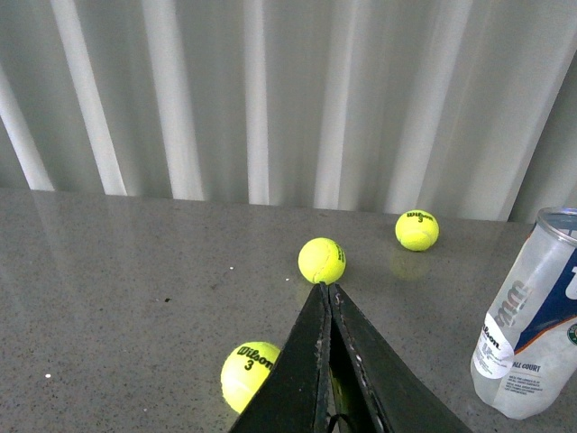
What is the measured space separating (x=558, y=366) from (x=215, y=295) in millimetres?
388

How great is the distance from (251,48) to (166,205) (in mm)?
335

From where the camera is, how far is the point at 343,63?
58.0cm

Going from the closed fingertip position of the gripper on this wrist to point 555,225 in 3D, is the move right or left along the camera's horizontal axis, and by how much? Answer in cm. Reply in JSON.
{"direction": "right", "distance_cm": 21.3}

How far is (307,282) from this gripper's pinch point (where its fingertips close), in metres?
0.432

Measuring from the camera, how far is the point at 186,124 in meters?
0.644

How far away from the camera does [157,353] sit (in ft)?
1.340

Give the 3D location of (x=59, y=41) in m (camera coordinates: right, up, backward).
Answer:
(-0.380, 0.299, -0.593)

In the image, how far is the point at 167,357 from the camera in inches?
15.92

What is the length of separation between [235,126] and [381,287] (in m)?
0.385

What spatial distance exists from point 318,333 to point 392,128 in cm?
63.1

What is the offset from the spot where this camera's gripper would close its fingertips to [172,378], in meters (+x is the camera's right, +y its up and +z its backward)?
(-0.132, -0.146, -0.280)

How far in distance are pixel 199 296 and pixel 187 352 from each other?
0.093 meters

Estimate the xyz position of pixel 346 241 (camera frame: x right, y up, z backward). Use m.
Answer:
(0.102, -0.034, -0.632)

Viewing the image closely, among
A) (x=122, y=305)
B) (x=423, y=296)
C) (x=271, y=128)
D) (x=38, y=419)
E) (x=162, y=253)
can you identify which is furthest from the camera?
(x=271, y=128)

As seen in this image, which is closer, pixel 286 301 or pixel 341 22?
pixel 286 301

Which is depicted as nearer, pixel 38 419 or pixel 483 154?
pixel 38 419

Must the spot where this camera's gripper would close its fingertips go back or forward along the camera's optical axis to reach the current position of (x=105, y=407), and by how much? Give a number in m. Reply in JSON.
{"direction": "forward", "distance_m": 0.249}

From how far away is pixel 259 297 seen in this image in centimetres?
49.6

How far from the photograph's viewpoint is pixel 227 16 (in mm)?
564

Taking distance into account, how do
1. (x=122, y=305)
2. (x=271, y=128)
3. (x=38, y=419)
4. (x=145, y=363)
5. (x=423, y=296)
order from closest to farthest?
1. (x=38, y=419)
2. (x=145, y=363)
3. (x=122, y=305)
4. (x=423, y=296)
5. (x=271, y=128)

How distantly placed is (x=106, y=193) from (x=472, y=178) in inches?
29.15

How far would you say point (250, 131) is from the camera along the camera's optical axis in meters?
0.654

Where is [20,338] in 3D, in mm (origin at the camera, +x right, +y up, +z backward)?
(-313, -137, -417)

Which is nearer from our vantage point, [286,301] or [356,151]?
[286,301]

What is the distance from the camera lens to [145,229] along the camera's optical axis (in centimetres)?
63.0

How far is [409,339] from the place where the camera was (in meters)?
0.446
